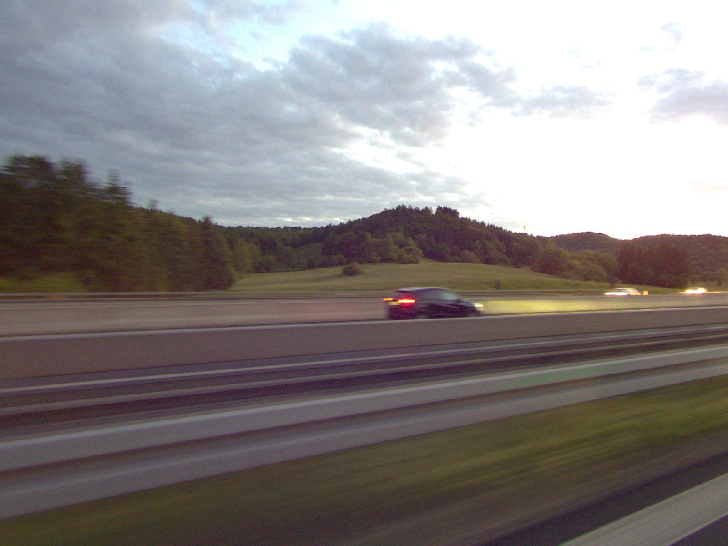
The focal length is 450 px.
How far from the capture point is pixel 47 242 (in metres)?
63.5

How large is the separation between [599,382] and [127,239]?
7512 centimetres

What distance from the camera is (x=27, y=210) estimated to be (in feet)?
207

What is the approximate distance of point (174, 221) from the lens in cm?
8081

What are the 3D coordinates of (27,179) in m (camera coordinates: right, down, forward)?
(-47.57, -12.68, 65.85)

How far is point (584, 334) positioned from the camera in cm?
414

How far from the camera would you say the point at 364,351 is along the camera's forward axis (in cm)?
300

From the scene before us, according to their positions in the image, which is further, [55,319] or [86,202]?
[86,202]

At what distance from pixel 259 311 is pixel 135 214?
6345 cm

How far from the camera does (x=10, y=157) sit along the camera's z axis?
214 feet

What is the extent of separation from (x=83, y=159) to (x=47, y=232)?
1107cm

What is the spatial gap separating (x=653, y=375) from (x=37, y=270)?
249 ft

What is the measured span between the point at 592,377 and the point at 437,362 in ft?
10.7

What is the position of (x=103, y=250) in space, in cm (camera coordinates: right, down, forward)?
(-3630, -293, 6443)

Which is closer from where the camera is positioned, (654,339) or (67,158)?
(654,339)

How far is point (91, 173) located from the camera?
67282 millimetres

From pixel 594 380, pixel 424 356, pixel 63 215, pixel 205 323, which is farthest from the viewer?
pixel 63 215

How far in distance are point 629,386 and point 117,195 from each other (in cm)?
7569

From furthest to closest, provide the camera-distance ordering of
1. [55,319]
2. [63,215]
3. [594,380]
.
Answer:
[63,215]
[55,319]
[594,380]

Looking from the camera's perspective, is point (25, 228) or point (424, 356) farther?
point (25, 228)

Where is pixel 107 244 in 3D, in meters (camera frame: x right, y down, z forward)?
(-35.30, -3.77, 63.56)

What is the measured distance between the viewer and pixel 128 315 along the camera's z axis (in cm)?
1630

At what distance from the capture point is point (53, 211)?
64.7 m
